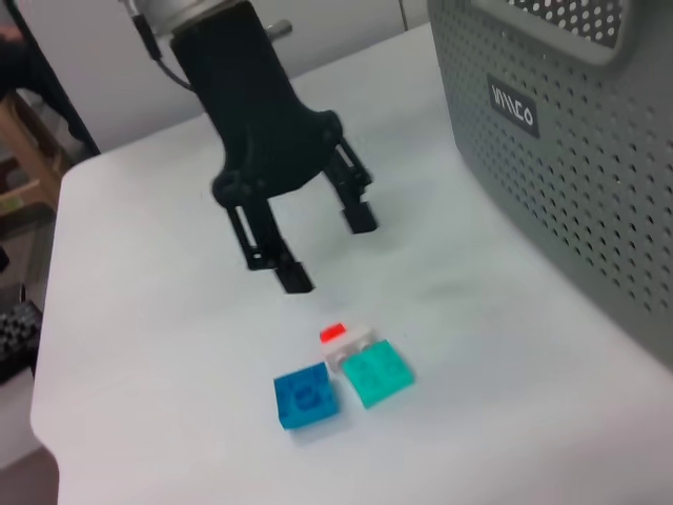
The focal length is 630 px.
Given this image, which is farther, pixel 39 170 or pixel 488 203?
pixel 39 170

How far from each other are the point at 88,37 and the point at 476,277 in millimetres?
525

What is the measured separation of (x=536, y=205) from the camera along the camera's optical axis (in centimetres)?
36.6

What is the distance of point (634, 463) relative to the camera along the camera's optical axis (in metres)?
0.285

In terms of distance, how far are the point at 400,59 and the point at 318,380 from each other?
1.471 ft

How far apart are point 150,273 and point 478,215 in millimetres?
262

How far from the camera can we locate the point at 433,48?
69.1 centimetres

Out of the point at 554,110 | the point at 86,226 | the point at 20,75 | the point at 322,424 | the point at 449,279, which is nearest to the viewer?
the point at 554,110

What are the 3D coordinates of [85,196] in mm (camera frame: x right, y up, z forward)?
(-264, 61, 660)

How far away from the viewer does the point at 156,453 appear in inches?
14.48

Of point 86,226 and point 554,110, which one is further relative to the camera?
point 86,226

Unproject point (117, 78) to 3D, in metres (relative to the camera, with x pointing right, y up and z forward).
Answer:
(-0.254, 0.200, 0.725)

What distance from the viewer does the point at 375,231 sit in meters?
0.470

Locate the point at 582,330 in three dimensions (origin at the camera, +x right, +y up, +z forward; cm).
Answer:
(13.0, -4.1, 34.8)

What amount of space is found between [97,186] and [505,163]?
45.2 cm

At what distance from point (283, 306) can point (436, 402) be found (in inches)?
5.50

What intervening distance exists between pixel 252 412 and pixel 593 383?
186 millimetres

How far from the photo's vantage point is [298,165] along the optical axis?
340 millimetres

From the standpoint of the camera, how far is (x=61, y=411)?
0.419 meters

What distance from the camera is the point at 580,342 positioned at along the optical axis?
34.3 centimetres

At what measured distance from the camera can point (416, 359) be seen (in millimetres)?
366

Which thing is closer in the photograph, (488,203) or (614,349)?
(614,349)

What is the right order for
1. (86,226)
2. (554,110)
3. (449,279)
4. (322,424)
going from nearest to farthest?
(554,110) → (322,424) → (449,279) → (86,226)
